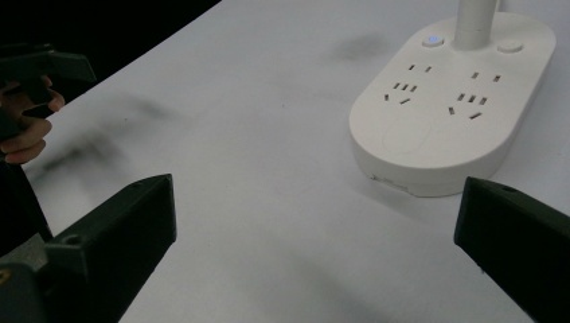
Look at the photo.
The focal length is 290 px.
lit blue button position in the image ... (434, 41)
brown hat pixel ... Not in view
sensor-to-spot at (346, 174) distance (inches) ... 8.4
